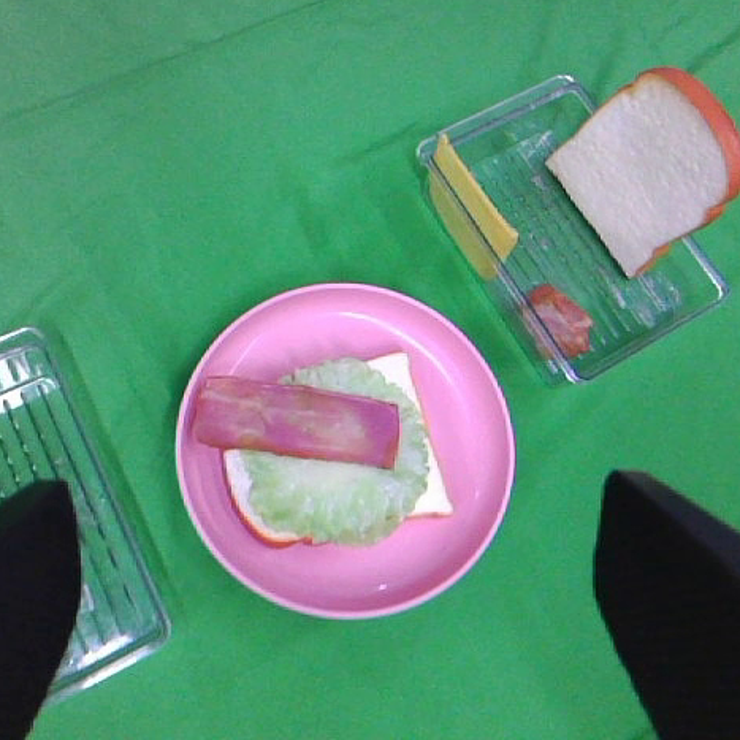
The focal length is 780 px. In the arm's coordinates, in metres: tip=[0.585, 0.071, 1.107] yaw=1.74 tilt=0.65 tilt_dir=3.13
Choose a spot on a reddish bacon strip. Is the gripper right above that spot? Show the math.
Reddish bacon strip: at (241, 414)
Going straight down, the gripper lands at: (237, 543)
Error right in the image ~ -0.001 m
Error up in the image ~ 0.075 m
Image right, in the arm's axes = (cos(yaw), sin(yaw)) = (cos(1.74), sin(1.74)) = (-0.168, 0.986)
Image up, in the arm's axes = (-sin(yaw), cos(yaw)) = (-0.986, -0.168)
Move = error right * image right + error up * image up = -0.001 * (-0.168, 0.986) + 0.075 * (-0.986, -0.168) = (-0.074, -0.014) m
Goal = tip + move = (0.585, 0.071) + (-0.074, -0.014) = (0.511, 0.057) m
Length of the move = sqrt((-0.074)**2 + (-0.014)**2) = 0.075 m
Lined up (within 0.02 m)? 0.075 >= 0.02, so no
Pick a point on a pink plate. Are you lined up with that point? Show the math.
Pink plate: at (305, 327)
Going straight down, the gripper lands at: (237, 543)
Error right in the image ~ 0.038 m
Error up in the image ~ 0.138 m
Image right, in the arm's axes = (cos(yaw), sin(yaw)) = (cos(1.74), sin(1.74)) = (-0.168, 0.986)
Image up, in the arm's axes = (-sin(yaw), cos(yaw)) = (-0.986, -0.168)
Move = error right * image right + error up * image up = 0.038 * (-0.168, 0.986) + 0.138 * (-0.986, -0.168) = (-0.142, 0.014) m
Goal = tip + move = (0.585, 0.071) + (-0.142, 0.014) = (0.443, 0.085) m
Length of the move = sqrt((-0.142)**2 + 0.014**2) = 0.143 m
Lined up (within 0.02 m)? 0.143 >= 0.02, so no
